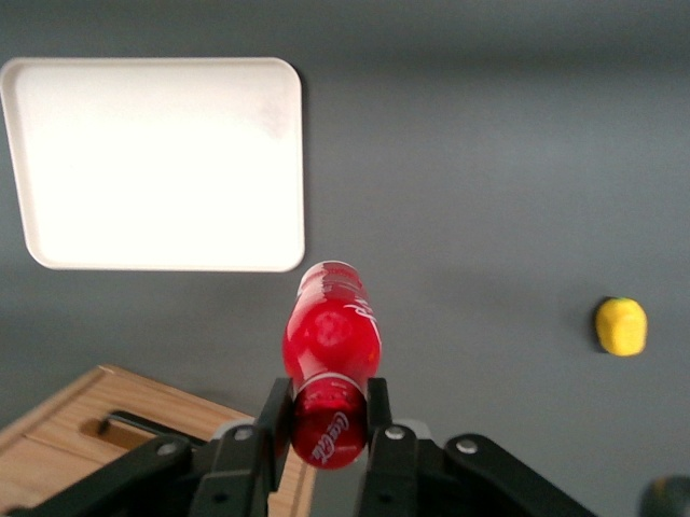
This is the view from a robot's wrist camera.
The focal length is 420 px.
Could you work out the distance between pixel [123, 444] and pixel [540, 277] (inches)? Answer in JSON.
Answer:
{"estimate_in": 22.0}
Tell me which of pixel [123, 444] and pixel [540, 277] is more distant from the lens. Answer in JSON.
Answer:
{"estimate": "pixel [540, 277]"}
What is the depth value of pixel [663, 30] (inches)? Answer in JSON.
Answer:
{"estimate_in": 19.4}
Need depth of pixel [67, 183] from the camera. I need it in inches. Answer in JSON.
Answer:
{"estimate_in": 21.6}
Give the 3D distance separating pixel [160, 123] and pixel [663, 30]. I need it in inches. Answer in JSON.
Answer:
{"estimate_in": 24.6}
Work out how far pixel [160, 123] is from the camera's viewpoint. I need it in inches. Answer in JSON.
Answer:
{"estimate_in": 20.8}
